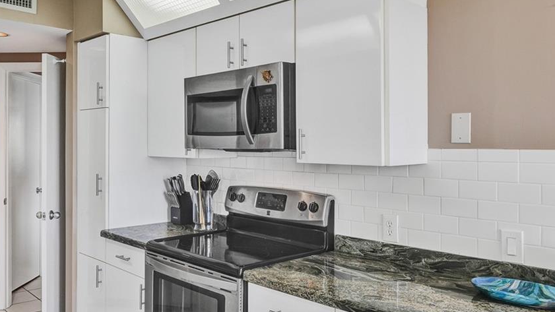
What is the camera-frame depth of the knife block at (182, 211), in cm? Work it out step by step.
Opposite edges: (182, 192), (182, 226)
Real span across the view ≈ 22.6 cm
Apparent span = 226 - 192 = 34 px
Focal length ≈ 470 px
Depth = focal length * real span / apparent span = 470 * 22.6 / 34 = 312.4 cm
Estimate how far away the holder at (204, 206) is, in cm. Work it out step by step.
Opposite edges: (199, 187), (201, 230)
Real span across the view ≈ 27.2 cm
Apparent span = sqrt((201 - 199)^2 + (230 - 187)^2) = 43 px
Depth = focal length * real span / apparent span = 470 * 27.2 / 43 = 297.3 cm
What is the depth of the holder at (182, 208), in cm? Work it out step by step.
Opposite edges: (182, 192), (181, 225)
Real span across the view ≈ 22.4 cm
Apparent span = sqrt((182 - 181)^2 + (225 - 192)^2) = 33 px
Depth = focal length * real span / apparent span = 470 * 22.4 / 33 = 319.0 cm
